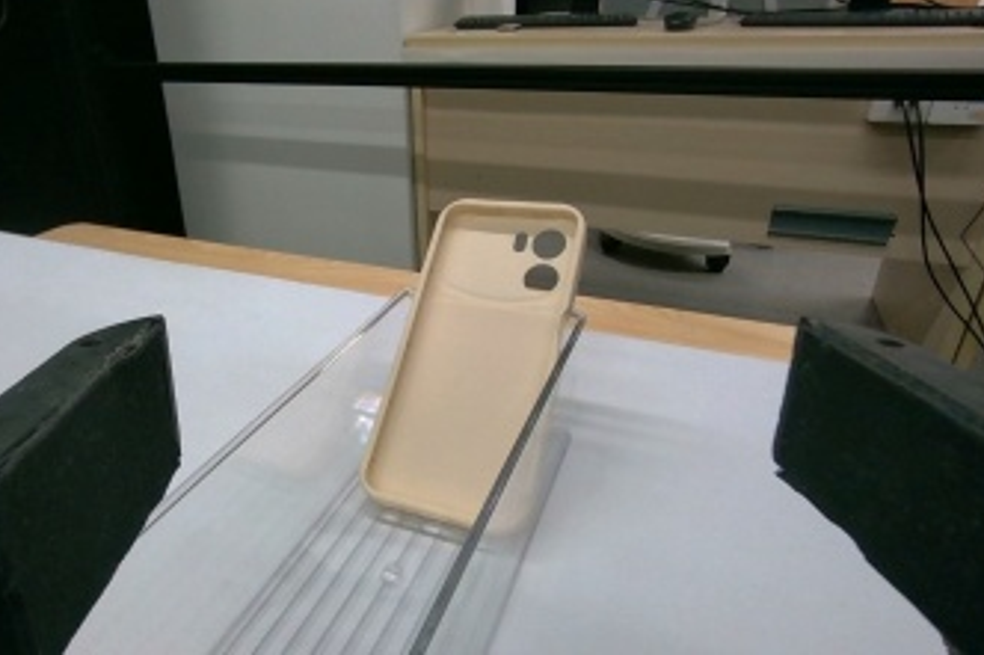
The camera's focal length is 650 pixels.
Pushing the keyboard seen at (890, 16) to the beige phone case seen at (481, 342) moves it, in depth from the camera, closer
The keyboard seen at (890, 16) sits, compared with the beige phone case seen at (481, 342), to the right in the photo.
In this shot, the vertical image direction of the beige phone case seen at (481, 342) with respect to the keyboard seen at (890, 16) is down.
